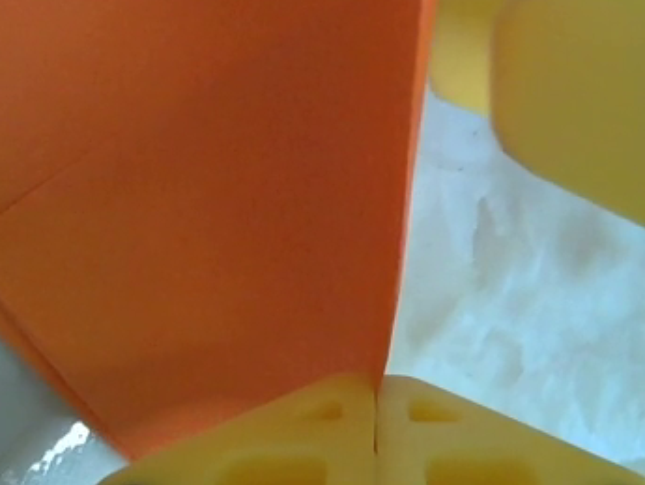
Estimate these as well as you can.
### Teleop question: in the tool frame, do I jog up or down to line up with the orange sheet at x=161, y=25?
Up

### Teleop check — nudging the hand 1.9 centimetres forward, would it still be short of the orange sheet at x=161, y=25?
Yes

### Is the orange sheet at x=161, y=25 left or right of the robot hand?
left

